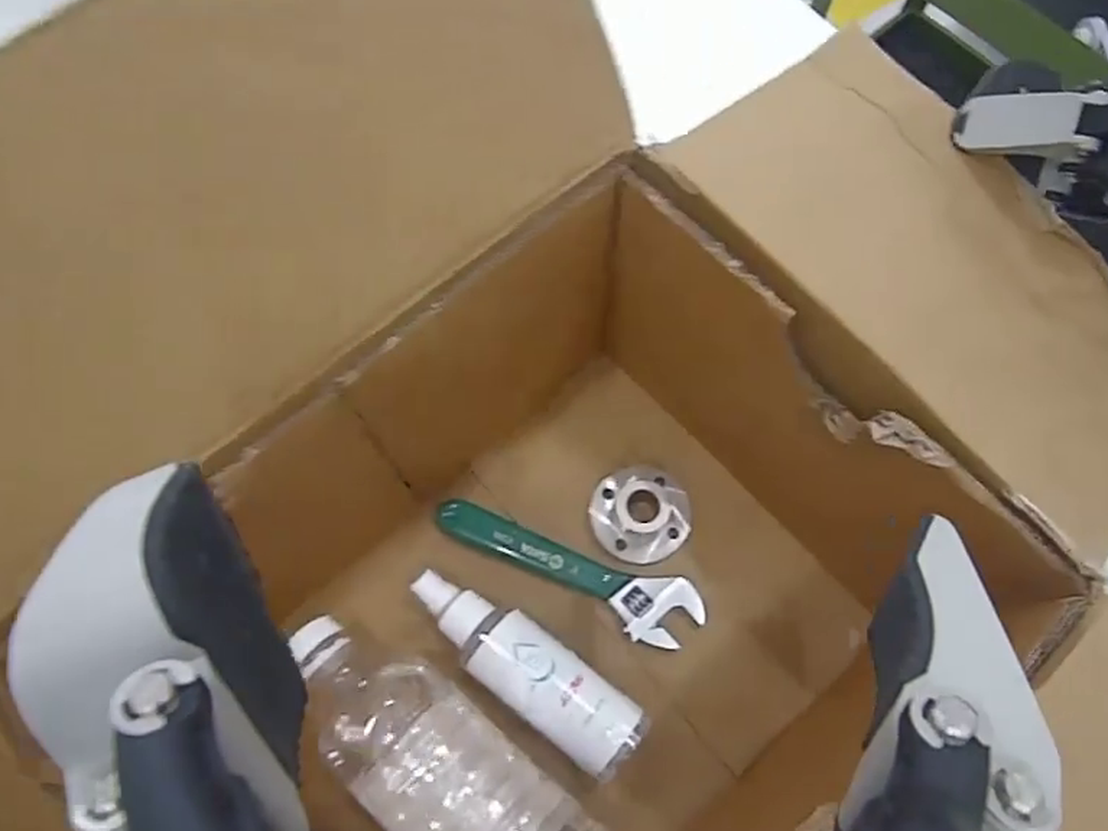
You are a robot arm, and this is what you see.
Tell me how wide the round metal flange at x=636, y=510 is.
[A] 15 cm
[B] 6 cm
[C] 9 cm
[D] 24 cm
B
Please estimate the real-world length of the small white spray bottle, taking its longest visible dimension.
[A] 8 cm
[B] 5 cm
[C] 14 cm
C
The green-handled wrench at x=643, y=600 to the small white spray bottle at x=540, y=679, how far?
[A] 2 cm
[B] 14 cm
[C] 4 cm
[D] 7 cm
D
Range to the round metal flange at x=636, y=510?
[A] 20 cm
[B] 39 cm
B
